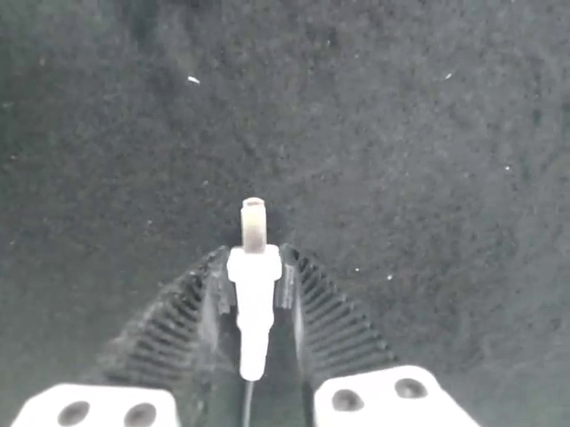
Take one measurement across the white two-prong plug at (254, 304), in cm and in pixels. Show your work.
Physical size ≈ 6.0 cm
Edge pixels: (254, 197), (254, 381)
Size in the image = 381 − 197 = 184 px
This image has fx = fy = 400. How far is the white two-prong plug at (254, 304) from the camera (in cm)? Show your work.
Depth = focal length × physical size / size in the image = 400 × 6.0 / 184 = 13.0 cm
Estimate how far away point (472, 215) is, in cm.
13.6
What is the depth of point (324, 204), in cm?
12.9
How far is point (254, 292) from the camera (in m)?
0.119
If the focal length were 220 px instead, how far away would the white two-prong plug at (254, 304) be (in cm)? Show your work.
Depth = focal length × physical size / size in the image = 220 × 6.0 / 184 = 7.2 cm
